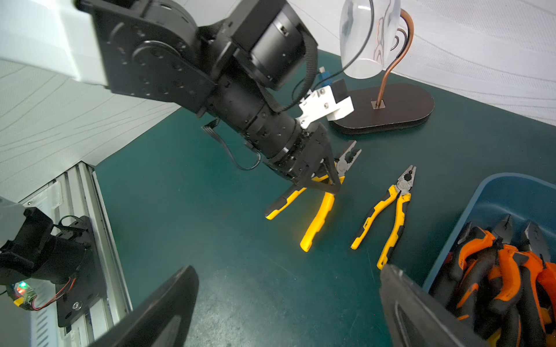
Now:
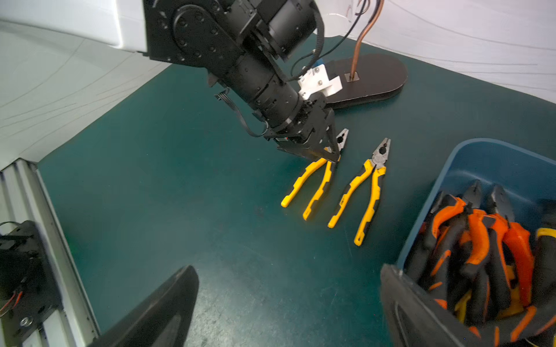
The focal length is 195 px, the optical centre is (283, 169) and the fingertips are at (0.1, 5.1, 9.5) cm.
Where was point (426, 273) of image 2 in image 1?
[451, 304]
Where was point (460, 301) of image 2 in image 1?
[489, 339]
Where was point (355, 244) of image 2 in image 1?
[377, 267]
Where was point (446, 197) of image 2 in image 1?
[473, 230]
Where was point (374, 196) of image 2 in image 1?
[398, 221]
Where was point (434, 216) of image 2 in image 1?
[461, 247]
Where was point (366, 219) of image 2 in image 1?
[390, 244]
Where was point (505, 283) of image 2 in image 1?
[539, 325]
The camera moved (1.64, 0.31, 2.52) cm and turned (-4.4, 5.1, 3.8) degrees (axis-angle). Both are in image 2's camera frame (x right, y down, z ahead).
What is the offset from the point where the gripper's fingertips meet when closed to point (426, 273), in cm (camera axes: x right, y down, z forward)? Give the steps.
In image 1: (451, 304)
Lens distortion: small
With the camera's turn undone = (451, 304) rotated by (4.4, -5.1, -3.8) degrees = (423, 265)
Parallax in y = 265 − 273 = -8 px, too small to triangulate
Estimated depth ≈ 22.2 cm
Right of the camera ≈ 16.3 cm
Down from the camera ≈ 11.1 cm
From the fingertips = (right, down, depth) − fingertips = (16.3, 11.1, 22.2) − (0.1, 5.1, 9.5) = (16.2, 6.0, 12.7) cm
Between the fingers? no
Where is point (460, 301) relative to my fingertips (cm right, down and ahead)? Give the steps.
In image 1: (489, 339)
Lens distortion: small, but non-square pixels can throw off triangulation
Estimated depth ≈ 21.2 cm
Right of the camera ≈ 19.3 cm
Down from the camera ≈ 13.5 cm
From the fingertips = (right, down, depth) − fingertips = (19.3, 13.5, 21.2) − (0.1, 5.1, 9.5) = (19.2, 8.4, 11.7) cm
Between the fingers? no
